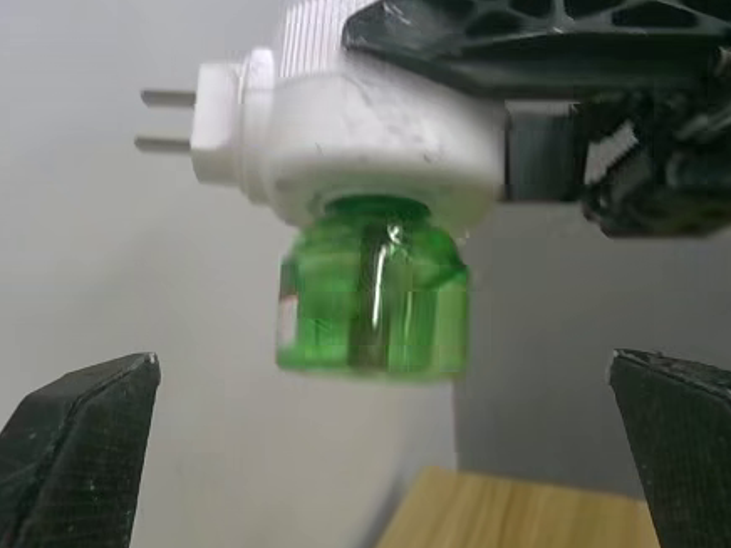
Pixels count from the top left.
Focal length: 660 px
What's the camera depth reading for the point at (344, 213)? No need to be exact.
Roughly 13 cm
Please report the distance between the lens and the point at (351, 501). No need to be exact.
Roughly 51 cm
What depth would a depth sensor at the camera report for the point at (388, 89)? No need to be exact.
Roughly 12 cm
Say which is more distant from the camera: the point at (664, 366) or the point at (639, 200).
The point at (639, 200)
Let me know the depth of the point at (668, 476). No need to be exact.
Roughly 9 cm
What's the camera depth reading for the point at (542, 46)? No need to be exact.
Roughly 12 cm
